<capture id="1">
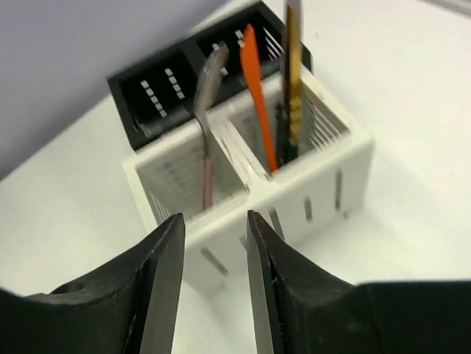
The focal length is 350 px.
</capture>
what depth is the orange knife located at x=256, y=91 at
about 30.4 centimetres
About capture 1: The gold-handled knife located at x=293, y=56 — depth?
about 29.5 centimetres
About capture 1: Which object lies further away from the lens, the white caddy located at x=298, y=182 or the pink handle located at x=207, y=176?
the pink handle
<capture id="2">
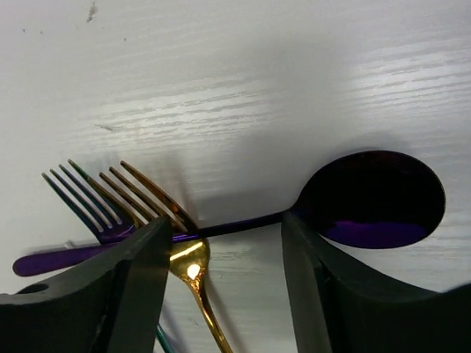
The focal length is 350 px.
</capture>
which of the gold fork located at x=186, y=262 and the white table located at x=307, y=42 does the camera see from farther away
the gold fork
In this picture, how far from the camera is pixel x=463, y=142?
about 13.2 centimetres
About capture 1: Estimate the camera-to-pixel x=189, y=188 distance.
about 36.0 centimetres
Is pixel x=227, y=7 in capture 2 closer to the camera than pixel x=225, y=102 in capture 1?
yes
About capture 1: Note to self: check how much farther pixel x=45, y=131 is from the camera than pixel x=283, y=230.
about 23.8 centimetres
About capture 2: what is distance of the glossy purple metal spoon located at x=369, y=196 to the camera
about 13.5 centimetres
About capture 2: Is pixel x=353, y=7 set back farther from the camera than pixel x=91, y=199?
no
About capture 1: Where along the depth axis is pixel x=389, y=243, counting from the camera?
about 34.8 centimetres
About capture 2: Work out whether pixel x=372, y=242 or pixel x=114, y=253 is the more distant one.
pixel x=372, y=242
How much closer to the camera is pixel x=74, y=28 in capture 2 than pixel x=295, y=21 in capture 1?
12.7 centimetres
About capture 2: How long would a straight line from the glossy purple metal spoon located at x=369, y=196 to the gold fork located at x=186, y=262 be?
about 8.9 centimetres
